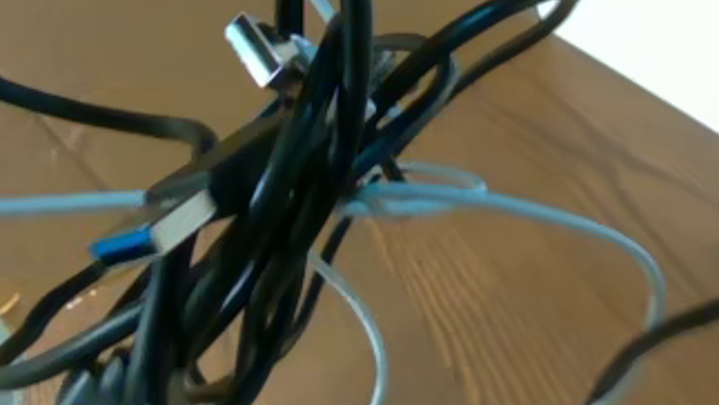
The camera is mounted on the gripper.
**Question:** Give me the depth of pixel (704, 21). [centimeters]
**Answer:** That's 61.4 cm.

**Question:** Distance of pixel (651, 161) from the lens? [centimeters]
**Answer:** 70.7 cm.

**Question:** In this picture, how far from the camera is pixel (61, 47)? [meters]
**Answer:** It's 0.881 m away.

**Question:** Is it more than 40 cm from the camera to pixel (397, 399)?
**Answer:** Yes.

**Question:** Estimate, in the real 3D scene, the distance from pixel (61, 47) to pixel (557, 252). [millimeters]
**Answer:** Roughly 599 mm.

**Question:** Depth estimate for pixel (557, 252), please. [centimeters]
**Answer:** About 67.5 cm.

